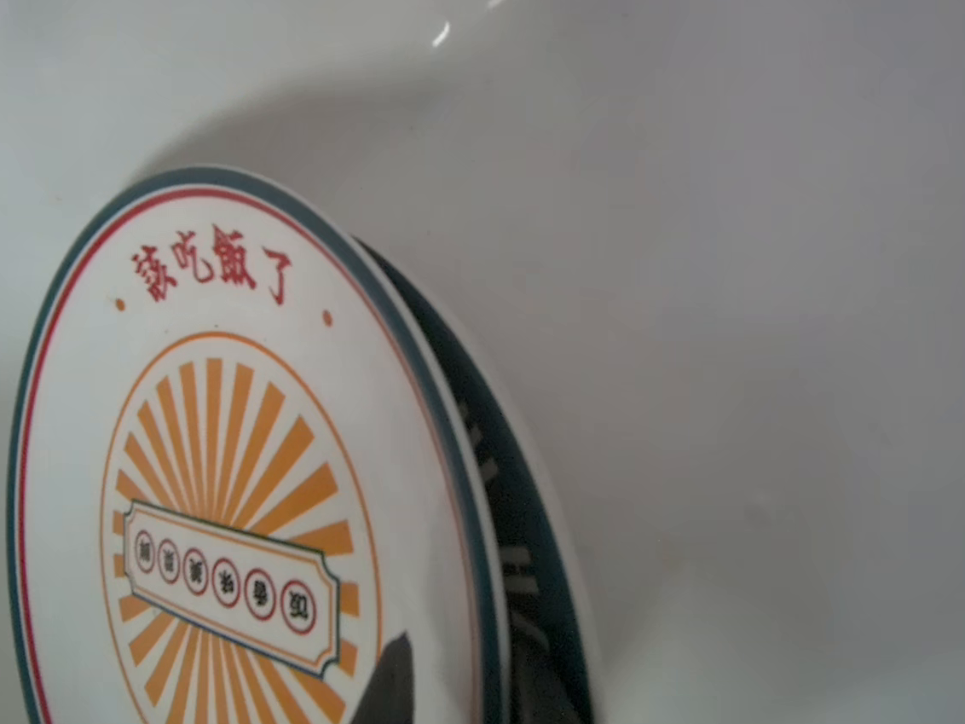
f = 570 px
In the image, the orange sunburst plate seen at (226,514) is, relative to the dark green-rimmed plate seen at (532,533), on the left.
Gripper direction (vertical, image) to get closer to the dark green-rimmed plate seen at (532,533): up.
toward the orange sunburst plate seen at (226,514), the camera-relative depth direction for the dark green-rimmed plate seen at (532,533): farther
